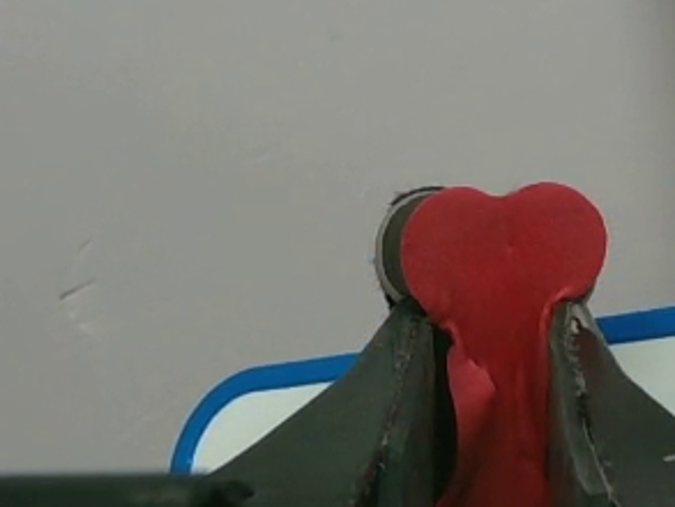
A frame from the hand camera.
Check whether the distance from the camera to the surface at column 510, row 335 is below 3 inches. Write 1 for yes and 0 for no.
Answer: 0
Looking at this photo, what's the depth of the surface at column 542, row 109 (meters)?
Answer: 0.470
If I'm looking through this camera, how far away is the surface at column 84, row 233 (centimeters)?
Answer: 32.7
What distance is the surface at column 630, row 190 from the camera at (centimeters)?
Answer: 51.8
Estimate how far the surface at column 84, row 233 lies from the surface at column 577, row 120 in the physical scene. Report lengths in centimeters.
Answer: 28.0
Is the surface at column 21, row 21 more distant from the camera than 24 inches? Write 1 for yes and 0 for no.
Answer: 0
